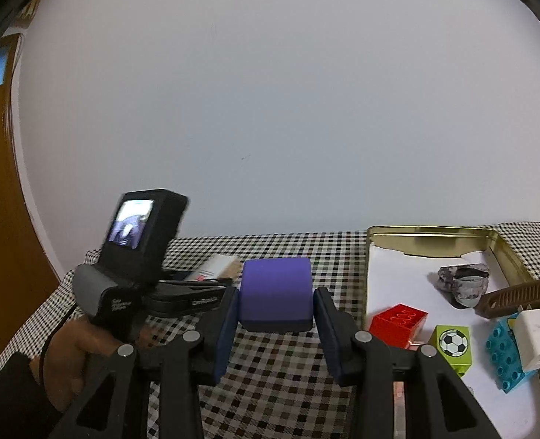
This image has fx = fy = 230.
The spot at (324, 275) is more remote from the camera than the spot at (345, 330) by 19 cm.
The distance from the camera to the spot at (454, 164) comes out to 27 cm.
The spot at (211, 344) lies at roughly 7 cm from the camera.
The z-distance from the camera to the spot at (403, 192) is 31 cm.
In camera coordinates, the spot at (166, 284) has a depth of 18 cm.
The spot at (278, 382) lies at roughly 15 cm from the camera.
